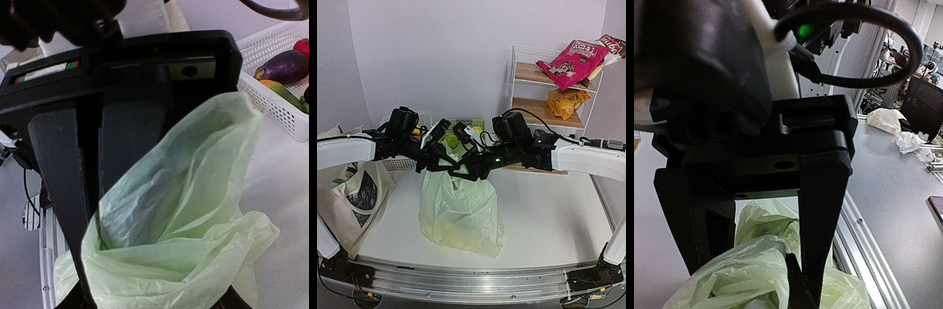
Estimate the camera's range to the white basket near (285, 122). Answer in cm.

About 34.3 cm.

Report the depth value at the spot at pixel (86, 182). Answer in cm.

About 6.1 cm.

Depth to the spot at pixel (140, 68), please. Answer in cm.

About 6.7 cm.

